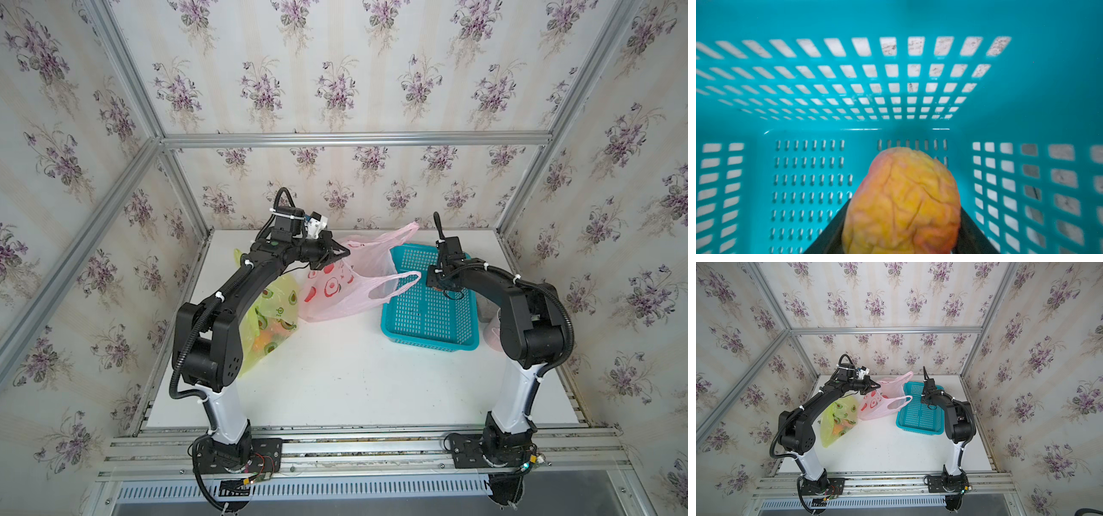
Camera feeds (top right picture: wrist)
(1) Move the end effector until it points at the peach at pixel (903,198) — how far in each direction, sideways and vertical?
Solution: Right: 0 mm, up: 31 mm
